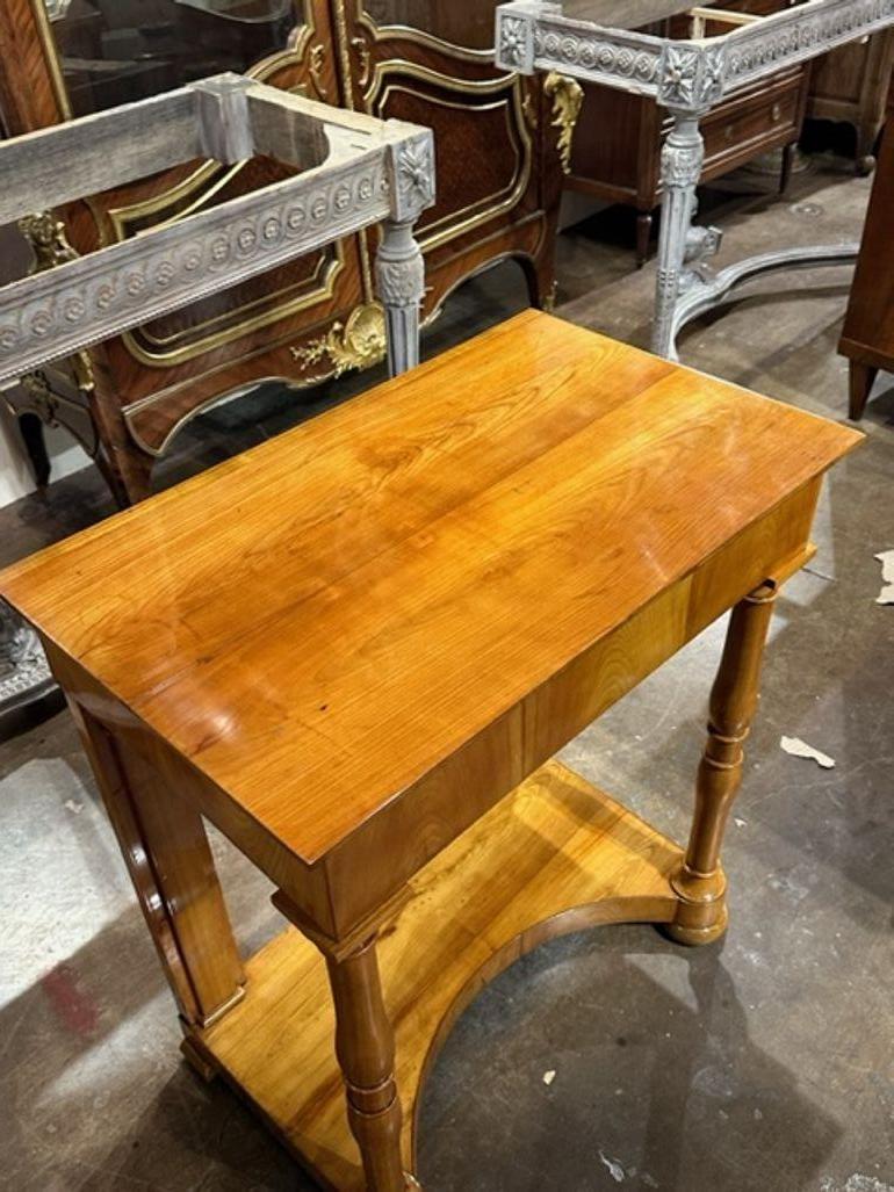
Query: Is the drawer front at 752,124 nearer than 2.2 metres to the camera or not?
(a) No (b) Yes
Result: a
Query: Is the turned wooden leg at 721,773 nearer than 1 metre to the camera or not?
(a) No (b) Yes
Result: a
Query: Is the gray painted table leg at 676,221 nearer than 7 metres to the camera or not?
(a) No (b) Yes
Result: b
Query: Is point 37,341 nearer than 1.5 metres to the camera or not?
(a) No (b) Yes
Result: a
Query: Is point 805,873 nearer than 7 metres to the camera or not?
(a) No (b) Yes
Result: b
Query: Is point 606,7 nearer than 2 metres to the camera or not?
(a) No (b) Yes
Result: a
